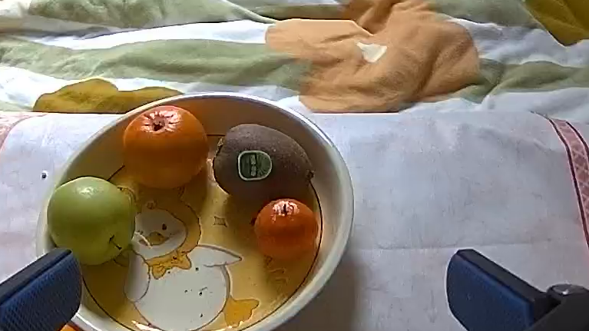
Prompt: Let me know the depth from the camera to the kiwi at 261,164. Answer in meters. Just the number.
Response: 0.35

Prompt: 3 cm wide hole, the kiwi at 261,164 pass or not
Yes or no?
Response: No.

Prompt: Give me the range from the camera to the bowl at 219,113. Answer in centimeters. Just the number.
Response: 41

